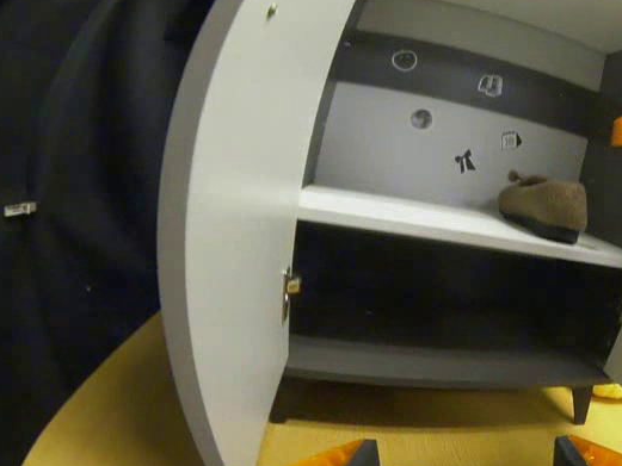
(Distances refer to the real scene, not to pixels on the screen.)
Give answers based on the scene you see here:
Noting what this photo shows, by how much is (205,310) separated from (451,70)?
617mm

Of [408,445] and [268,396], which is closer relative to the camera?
[268,396]

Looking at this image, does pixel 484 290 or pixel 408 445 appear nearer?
pixel 408 445

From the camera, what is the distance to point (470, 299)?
0.656 meters

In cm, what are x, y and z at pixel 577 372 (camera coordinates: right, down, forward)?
(34.7, 21.9, 39.0)

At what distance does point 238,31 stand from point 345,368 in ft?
1.299

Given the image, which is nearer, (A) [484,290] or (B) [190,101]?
(B) [190,101]

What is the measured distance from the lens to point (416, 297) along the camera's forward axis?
2.155ft

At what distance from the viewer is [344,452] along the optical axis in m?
0.132

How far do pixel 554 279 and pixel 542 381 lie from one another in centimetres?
30.8

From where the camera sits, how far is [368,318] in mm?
560

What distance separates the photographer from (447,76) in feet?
1.974

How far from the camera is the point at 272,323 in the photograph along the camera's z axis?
1.198ft

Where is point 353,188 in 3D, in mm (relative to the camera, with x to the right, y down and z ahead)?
(74, -89, 678)

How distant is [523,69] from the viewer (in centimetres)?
56.8

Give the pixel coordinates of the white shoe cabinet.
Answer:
(482, 224)

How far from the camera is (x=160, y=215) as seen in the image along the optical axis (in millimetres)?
168

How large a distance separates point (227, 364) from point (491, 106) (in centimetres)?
62.6
